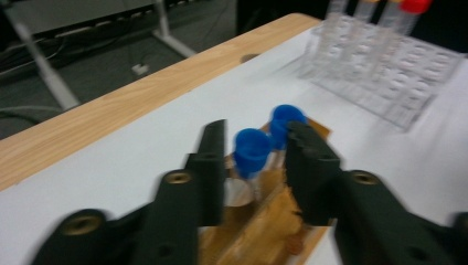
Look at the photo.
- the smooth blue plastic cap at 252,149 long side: 0.017 m
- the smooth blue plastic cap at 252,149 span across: 0.012 m
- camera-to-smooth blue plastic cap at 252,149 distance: 0.086 m
